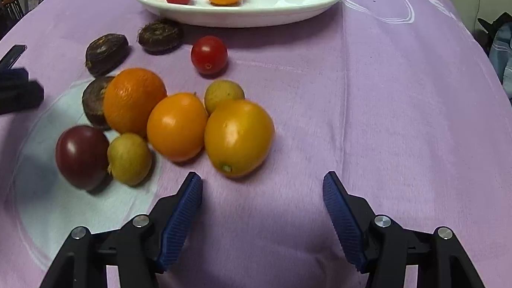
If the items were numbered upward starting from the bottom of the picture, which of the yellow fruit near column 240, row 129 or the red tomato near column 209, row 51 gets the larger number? the red tomato
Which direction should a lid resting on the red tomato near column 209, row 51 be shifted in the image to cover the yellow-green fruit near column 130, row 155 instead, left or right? left
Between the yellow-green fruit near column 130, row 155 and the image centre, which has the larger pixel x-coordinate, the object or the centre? the centre
